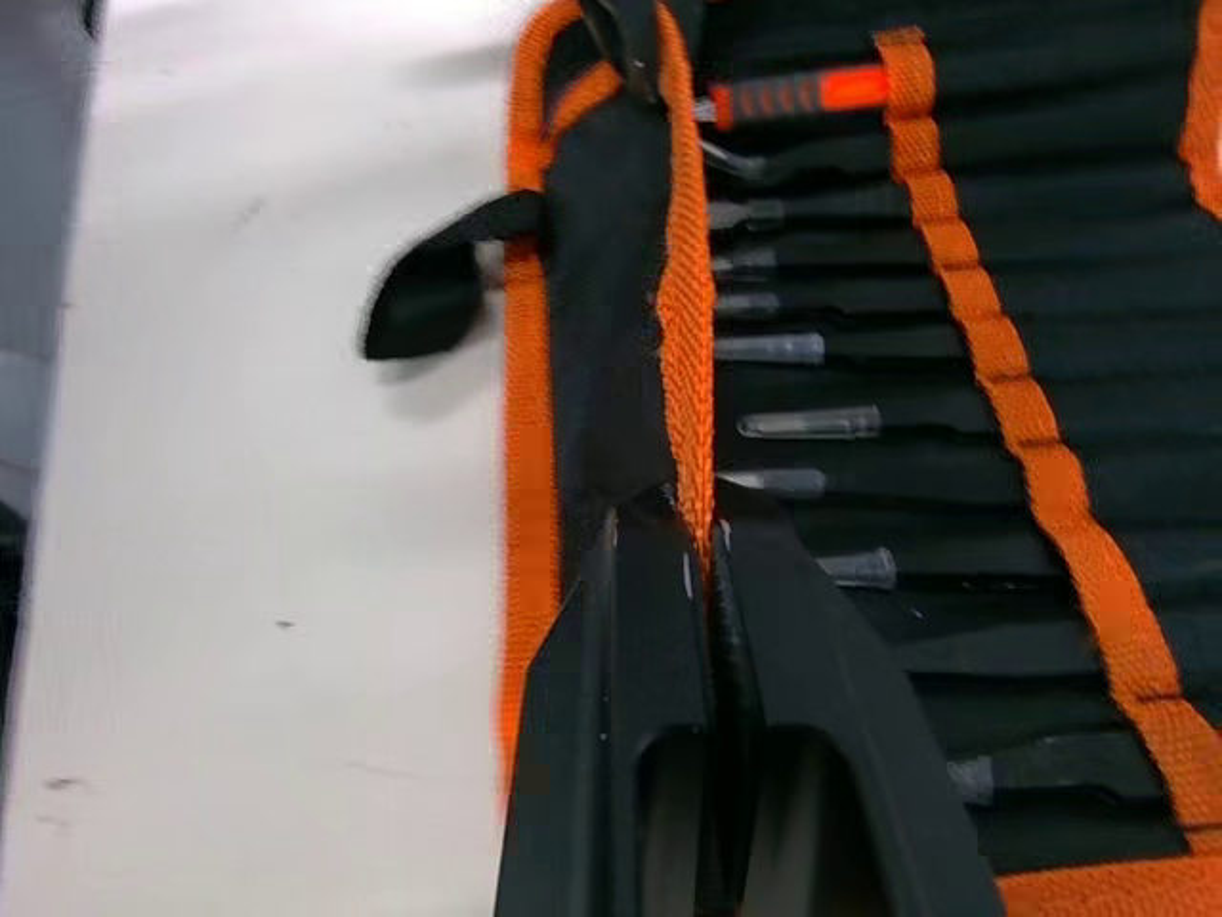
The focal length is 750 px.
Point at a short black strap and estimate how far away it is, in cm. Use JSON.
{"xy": [430, 295], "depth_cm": 16.2}
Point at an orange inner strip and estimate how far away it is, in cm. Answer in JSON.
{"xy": [531, 516], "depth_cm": 14.2}
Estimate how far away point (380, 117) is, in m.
0.206
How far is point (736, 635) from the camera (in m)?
0.066
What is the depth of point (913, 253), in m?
0.161
